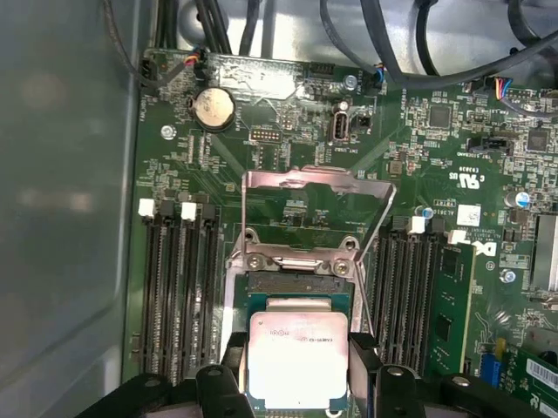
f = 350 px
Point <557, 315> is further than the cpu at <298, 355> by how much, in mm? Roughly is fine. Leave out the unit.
52

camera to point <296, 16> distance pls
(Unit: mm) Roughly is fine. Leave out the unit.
199

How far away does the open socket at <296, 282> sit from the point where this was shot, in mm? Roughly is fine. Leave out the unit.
164

